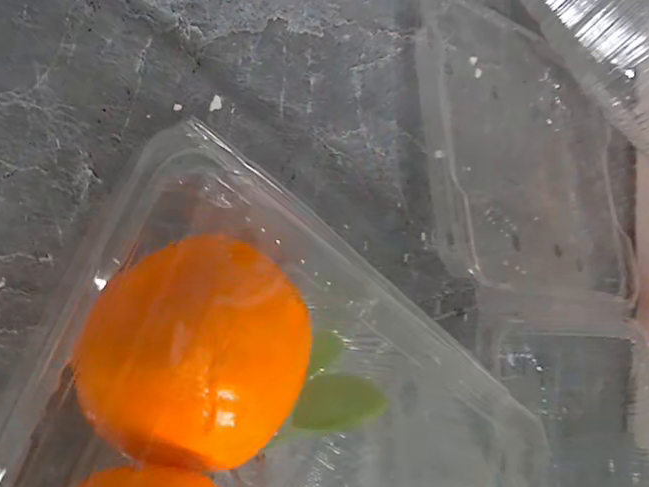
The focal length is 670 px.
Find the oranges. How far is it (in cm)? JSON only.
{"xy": [192, 349], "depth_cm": 15.5}
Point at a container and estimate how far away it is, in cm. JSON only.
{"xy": [419, 482], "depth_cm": 30.9}
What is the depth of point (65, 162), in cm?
19.8
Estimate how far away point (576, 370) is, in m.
0.413
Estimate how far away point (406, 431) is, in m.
0.304
